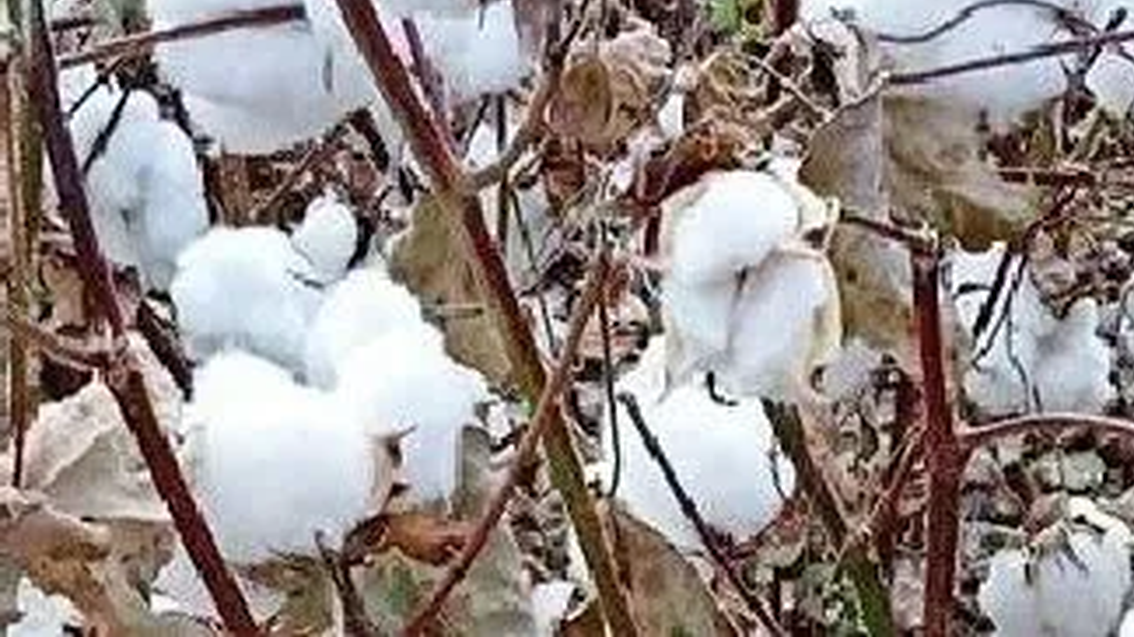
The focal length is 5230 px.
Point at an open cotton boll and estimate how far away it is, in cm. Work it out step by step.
Position in the image: (747, 281)
Edge pixels: (726, 173), (768, 393)
Apparent span = sqrt((768 - 726)^2 + (393 - 173)^2) = 224 px
Real span: about 5.1 cm
Distance from the camera = focal length * real span / apparent span = 5230 * 5.1 / 224 = 119.1 cm
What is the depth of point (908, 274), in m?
1.273
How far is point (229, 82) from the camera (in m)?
1.230
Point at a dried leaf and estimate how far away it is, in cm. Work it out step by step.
Position in the image: (449, 288)
Edge pixels: (411, 211), (495, 383)
Apparent span = sqrt((495 - 411)^2 + (383 - 211)^2) = 191 px
Real span: about 4.7 cm
Distance from the camera = focal length * real span / apparent span = 5230 * 4.7 / 191 = 128.7 cm
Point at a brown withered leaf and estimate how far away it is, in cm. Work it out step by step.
Position in the image: (859, 250)
Edge pixels: (841, 110), (911, 372)
Apparent span = sqrt((911 - 841)^2 + (372 - 110)^2) = 271 px
Real span: about 6.5 cm
Distance from the camera = focal length * real span / apparent span = 5230 * 6.5 / 271 = 125.4 cm
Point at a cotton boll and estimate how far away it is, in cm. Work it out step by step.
Position in the image: (285, 449)
Edge pixels: (201, 369), (337, 544)
Apparent span = sqrt((337 - 201)^2 + (544 - 369)^2) = 222 px
Real span: about 5.4 cm
Distance from the camera = focal length * real span / apparent span = 5230 * 5.4 / 222 = 127.2 cm
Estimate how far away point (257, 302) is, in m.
1.500
